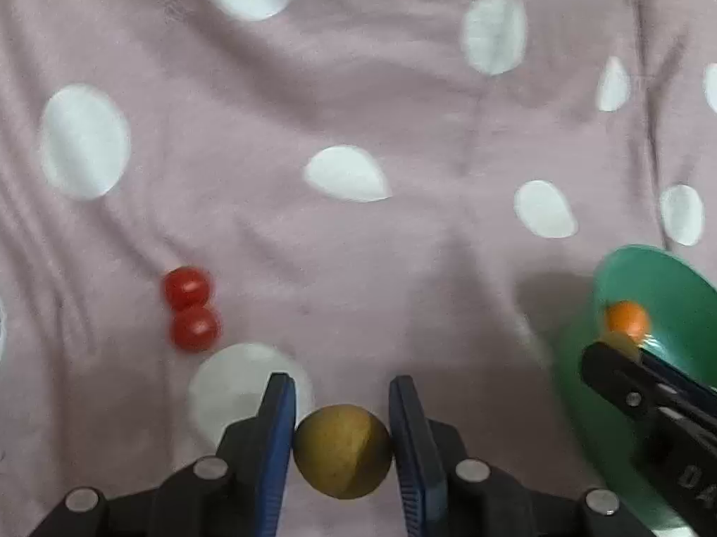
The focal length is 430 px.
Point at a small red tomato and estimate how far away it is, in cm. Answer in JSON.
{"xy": [194, 332], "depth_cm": 23.5}
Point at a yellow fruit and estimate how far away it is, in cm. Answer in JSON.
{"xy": [343, 447], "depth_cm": 10.2}
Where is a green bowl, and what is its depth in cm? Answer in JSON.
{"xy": [699, 336], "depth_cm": 27.5}
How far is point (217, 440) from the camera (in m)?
0.21
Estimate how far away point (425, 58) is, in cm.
30.0
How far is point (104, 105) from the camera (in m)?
0.23
